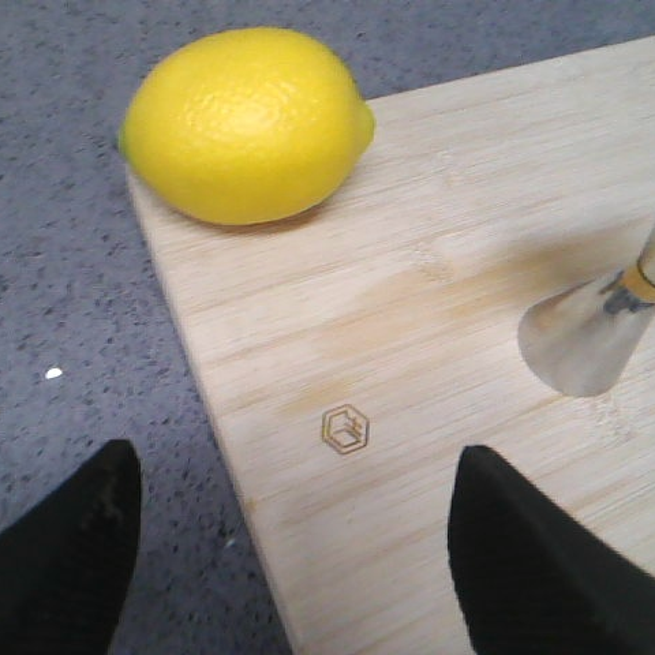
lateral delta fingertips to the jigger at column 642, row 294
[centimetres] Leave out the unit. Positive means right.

10.9

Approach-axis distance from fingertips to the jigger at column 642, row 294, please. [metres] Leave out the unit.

0.102

